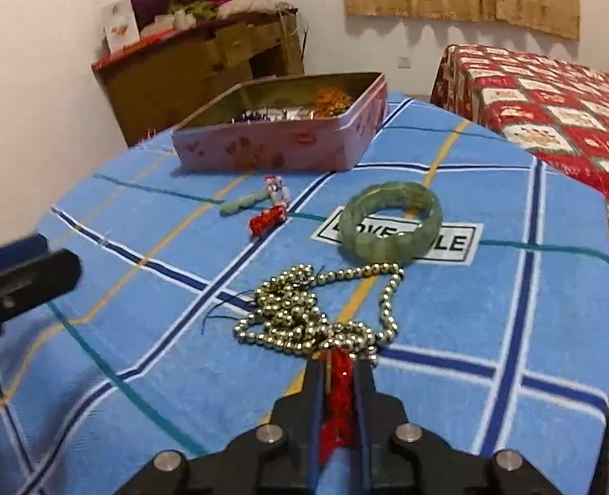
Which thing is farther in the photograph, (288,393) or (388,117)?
(388,117)

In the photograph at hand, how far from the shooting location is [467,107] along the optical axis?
641 millimetres

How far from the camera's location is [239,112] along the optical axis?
0.414m

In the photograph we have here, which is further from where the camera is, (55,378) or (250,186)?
(250,186)

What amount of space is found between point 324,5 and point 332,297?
221.6 centimetres

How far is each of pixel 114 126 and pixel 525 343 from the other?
1648 mm

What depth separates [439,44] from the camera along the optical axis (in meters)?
1.682

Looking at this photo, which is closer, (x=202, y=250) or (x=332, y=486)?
(x=332, y=486)

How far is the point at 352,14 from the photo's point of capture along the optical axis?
67.15 inches

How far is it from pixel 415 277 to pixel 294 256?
0.235 feet

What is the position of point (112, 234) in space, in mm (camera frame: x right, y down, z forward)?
(-178, -17, 269)

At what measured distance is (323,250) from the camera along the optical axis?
192mm

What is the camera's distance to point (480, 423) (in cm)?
8.8

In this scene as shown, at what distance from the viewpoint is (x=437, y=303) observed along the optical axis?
14.0cm

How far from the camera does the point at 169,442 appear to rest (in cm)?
10.8

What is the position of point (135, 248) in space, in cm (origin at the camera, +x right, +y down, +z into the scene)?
(-13.5, -0.3, 24.0)

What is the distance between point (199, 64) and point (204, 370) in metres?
1.232

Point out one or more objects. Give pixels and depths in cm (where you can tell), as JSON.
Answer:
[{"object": "silver bead necklace", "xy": [316, 312]}, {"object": "green jade bangle", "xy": [392, 227]}, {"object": "red tassel", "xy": [338, 403], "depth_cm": 10.5}]
